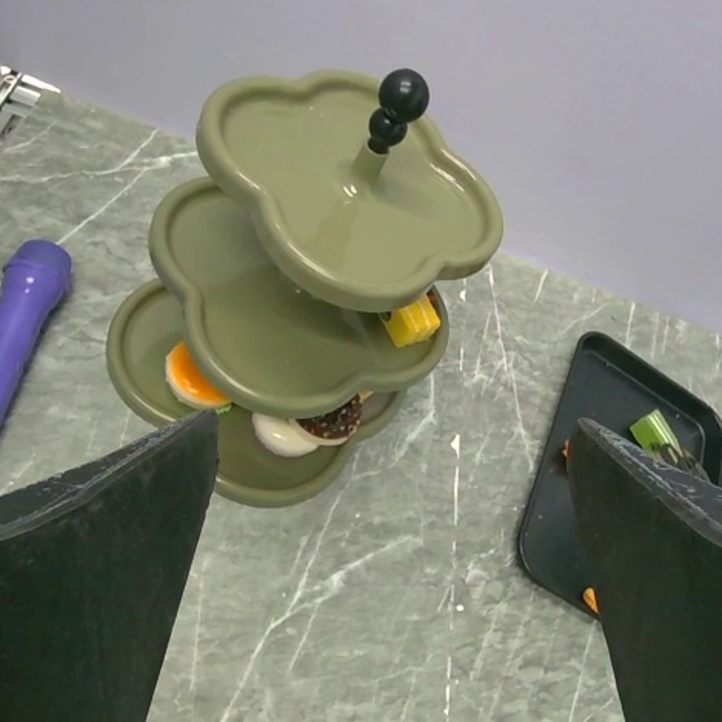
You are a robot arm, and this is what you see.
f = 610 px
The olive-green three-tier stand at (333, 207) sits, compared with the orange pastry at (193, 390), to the right in the photo.
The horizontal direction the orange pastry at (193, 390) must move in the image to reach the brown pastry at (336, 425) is right.
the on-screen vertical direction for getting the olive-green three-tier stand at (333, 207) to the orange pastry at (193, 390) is down
